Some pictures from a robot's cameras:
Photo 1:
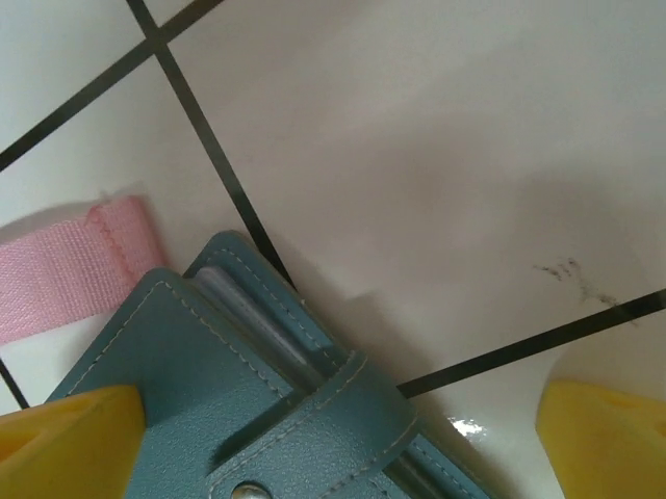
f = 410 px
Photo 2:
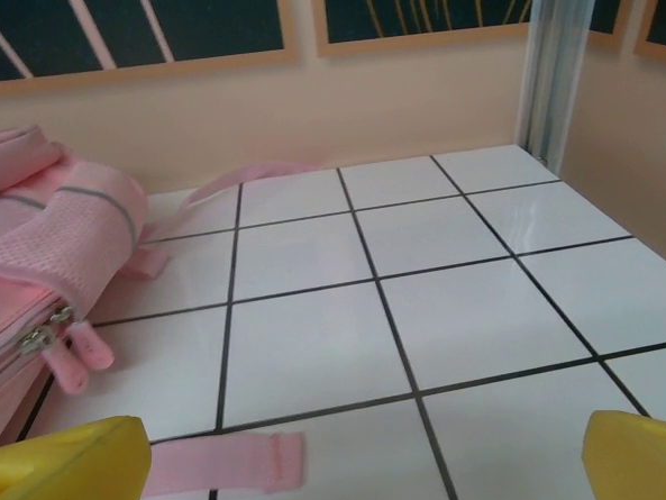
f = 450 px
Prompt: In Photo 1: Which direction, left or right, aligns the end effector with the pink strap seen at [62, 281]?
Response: left

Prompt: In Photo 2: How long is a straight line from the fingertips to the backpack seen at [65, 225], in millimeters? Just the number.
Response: 219

